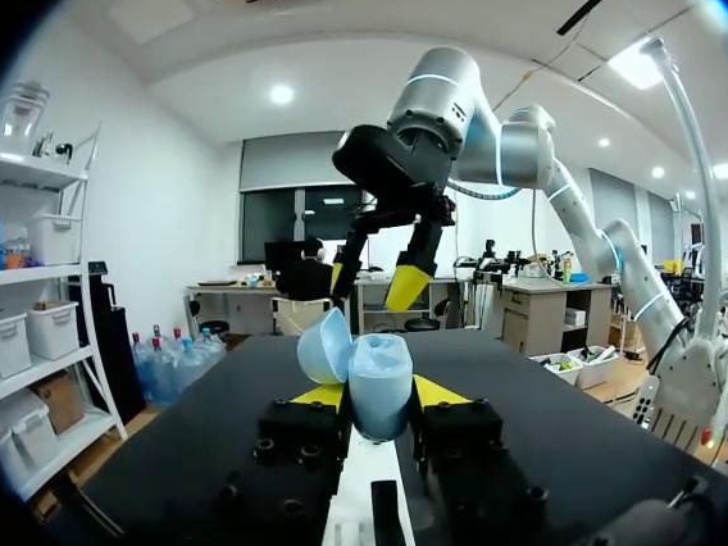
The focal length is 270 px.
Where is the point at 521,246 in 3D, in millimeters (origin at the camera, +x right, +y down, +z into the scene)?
(1874, -322, 2838)

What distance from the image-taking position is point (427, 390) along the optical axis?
0.100 meters

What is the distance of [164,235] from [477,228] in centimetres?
328.3

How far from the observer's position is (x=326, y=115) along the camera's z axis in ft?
8.274

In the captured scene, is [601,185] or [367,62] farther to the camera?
[601,185]

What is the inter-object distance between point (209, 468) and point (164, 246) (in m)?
2.484

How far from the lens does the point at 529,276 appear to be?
2314mm

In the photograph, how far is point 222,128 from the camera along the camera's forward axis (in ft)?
8.160

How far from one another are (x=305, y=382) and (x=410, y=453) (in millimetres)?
249

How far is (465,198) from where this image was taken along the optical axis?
2.903 metres

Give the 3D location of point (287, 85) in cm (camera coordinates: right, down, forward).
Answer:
(-69.1, -163.8, 187.9)

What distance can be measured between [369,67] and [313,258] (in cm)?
165.3

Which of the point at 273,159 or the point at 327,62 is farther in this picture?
the point at 273,159

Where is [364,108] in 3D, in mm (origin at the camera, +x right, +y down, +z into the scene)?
(-15, -1670, 2376)

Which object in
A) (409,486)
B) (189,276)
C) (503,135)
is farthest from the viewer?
(189,276)

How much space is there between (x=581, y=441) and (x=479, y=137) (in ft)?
1.381

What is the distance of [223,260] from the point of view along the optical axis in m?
2.991

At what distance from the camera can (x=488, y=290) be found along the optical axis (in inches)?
91.93

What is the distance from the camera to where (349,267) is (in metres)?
0.293

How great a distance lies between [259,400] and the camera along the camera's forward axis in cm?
37.3

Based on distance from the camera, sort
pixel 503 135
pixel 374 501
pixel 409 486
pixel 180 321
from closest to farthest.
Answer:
pixel 374 501
pixel 409 486
pixel 503 135
pixel 180 321

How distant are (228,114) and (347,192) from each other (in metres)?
1.680

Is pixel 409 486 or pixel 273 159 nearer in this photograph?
pixel 409 486
